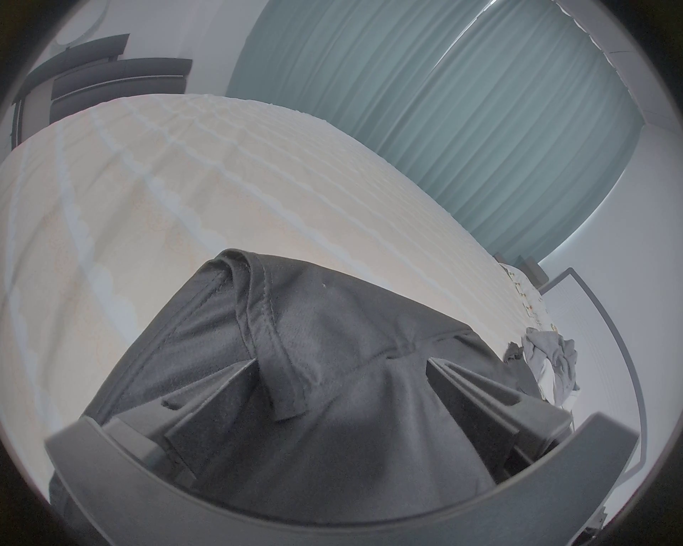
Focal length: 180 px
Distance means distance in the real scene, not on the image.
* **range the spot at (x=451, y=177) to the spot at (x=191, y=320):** 1529 mm.
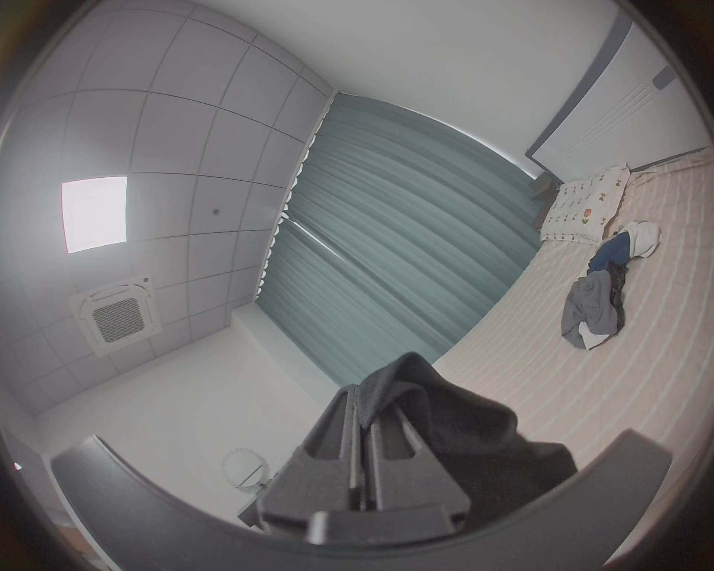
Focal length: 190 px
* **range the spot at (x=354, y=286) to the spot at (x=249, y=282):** 1750 mm.
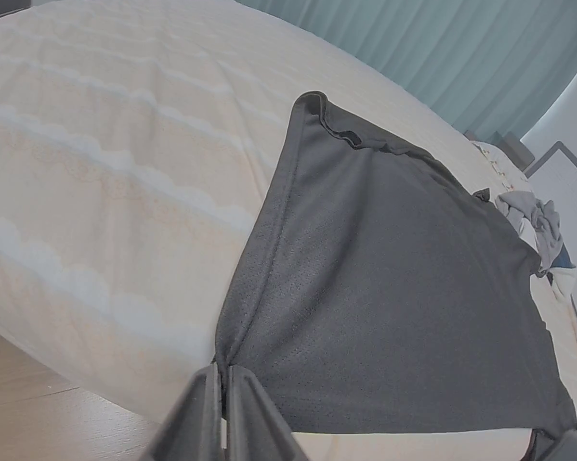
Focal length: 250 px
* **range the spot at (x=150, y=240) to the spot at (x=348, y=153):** 219 mm.
